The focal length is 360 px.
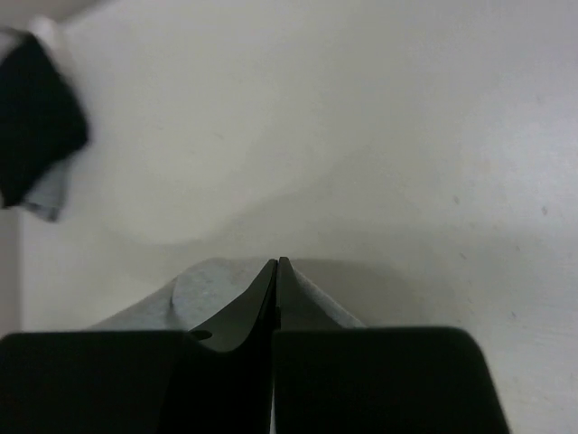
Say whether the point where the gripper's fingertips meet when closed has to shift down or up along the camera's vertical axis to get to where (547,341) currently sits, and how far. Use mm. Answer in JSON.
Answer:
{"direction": "down", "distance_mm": 59}

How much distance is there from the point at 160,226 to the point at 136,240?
48 mm

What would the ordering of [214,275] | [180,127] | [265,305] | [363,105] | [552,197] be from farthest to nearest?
[180,127] → [214,275] → [363,105] → [552,197] → [265,305]

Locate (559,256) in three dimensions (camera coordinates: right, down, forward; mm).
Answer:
(170, 23, 222)

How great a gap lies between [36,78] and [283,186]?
405 millimetres

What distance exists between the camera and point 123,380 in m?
0.031

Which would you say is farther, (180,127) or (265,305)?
(180,127)

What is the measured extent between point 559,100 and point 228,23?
11.61 inches

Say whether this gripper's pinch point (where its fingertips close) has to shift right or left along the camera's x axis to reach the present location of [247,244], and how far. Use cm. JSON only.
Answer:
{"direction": "left", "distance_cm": 3.7}

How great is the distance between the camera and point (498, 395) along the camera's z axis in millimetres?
241

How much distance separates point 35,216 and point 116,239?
0.222m

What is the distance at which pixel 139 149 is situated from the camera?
0.431m

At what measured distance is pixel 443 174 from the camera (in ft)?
0.838

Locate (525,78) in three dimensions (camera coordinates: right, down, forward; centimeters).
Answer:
(15.3, -9.2, 22.8)

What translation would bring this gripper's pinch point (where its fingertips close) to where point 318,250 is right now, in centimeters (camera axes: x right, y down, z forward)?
(2.9, 0.7, 16.0)

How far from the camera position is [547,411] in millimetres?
228

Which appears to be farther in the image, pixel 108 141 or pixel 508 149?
pixel 108 141

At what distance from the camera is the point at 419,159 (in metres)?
0.264

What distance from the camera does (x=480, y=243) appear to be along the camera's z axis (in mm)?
245

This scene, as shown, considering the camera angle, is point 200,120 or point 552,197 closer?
point 552,197

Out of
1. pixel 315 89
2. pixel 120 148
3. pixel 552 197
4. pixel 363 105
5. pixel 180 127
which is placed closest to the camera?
pixel 552 197

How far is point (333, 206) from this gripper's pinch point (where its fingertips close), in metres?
0.160

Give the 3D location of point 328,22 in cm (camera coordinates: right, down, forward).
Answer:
(3.2, -16.7, 29.8)

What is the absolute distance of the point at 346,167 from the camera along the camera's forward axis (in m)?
0.294

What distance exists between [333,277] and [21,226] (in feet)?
1.911

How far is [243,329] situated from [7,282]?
0.762m

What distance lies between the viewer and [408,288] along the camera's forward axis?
0.888ft
